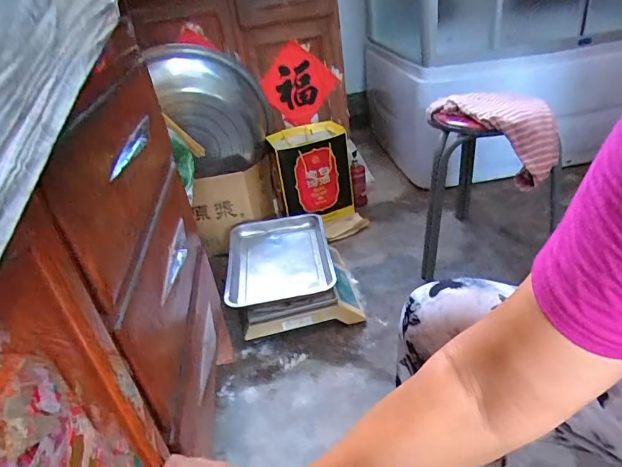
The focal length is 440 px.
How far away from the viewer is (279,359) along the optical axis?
3.495 feet

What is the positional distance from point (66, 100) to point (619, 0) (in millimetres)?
1702

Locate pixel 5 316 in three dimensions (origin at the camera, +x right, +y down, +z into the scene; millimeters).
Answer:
(-188, 51, 277)

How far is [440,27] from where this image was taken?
1.436 meters

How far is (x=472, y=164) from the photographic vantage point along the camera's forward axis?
139.5 centimetres

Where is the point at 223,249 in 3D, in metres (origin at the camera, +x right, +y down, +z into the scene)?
(-0.289, 0.051, 1.462)

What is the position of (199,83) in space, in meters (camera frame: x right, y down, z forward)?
(-0.315, -0.427, 1.247)

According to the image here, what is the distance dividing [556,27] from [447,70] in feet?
1.255

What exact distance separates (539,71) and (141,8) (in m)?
1.304

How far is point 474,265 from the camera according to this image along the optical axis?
1293 millimetres

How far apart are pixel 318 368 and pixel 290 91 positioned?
39.76 inches

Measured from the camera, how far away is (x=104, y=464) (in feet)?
1.165

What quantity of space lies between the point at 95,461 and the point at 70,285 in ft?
0.450

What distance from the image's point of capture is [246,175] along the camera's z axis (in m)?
1.372

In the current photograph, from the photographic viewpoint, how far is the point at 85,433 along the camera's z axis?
33.6 centimetres

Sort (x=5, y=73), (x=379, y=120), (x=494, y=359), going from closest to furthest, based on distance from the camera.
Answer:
(x=5, y=73), (x=494, y=359), (x=379, y=120)

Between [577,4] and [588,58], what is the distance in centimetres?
18.0

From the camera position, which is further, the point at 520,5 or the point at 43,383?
the point at 520,5

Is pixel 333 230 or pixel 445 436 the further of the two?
pixel 333 230

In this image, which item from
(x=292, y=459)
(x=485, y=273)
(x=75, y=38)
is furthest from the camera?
(x=485, y=273)

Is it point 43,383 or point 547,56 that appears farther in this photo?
point 547,56

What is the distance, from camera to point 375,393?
36.08 inches

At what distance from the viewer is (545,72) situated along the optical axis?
4.737ft
